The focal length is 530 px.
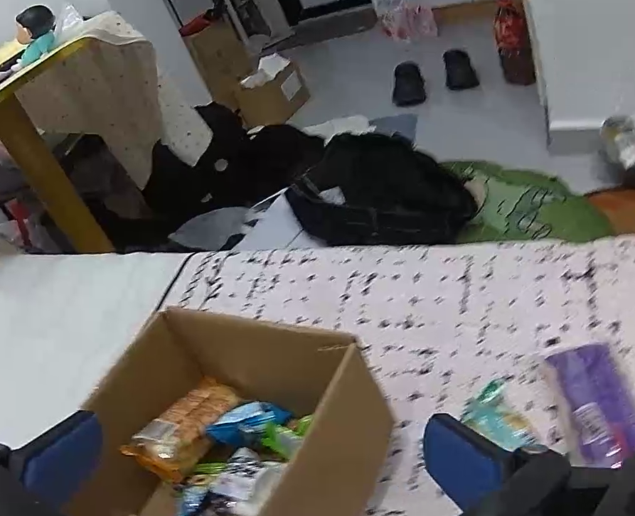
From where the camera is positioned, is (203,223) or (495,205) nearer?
(495,205)

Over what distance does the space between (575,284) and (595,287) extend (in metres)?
0.016

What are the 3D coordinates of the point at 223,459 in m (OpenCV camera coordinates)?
(-0.061, 0.134, 0.332)

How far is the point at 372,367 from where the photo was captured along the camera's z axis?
38.7cm

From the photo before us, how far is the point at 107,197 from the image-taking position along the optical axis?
5.046 ft

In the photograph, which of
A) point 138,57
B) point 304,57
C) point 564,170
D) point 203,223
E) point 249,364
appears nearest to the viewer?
point 249,364

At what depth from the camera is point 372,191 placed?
1067 millimetres

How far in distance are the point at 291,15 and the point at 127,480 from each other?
3.196m

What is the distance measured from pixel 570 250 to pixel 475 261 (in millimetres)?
79

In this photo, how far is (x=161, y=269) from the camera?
0.575m

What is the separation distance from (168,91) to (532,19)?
83.7 cm

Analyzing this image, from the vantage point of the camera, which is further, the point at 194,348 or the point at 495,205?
the point at 495,205

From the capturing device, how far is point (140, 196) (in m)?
1.512

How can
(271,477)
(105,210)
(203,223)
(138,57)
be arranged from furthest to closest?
(105,210) → (203,223) → (138,57) → (271,477)

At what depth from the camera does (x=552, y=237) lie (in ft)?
3.450

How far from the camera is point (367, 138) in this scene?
113.8 cm

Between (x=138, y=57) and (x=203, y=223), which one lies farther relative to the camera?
(x=203, y=223)

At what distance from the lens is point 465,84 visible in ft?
5.481

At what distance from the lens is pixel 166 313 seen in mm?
354

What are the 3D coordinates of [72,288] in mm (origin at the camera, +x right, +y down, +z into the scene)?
(-310, 36, 623)

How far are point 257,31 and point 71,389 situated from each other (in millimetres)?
2971

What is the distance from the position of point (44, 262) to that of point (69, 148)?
684 millimetres

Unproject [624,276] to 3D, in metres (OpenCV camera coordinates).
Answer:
(0.227, 0.010, 0.343)
